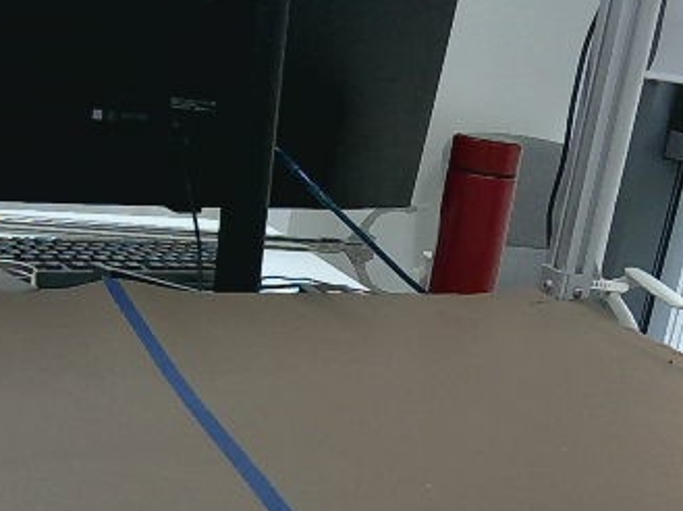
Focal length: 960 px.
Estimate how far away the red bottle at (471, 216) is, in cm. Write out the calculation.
True size ≈ 5.9 cm
Edges: (442, 211), (507, 222)
Size in the image = √((507 - 442)² + (222 - 211)²) = 66 px
Depth = focal length · true size / size in the image = 960 · 5.9 / 66 = 85.8 cm
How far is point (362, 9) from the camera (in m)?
0.84
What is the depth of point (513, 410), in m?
0.55
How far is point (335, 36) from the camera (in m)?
0.83
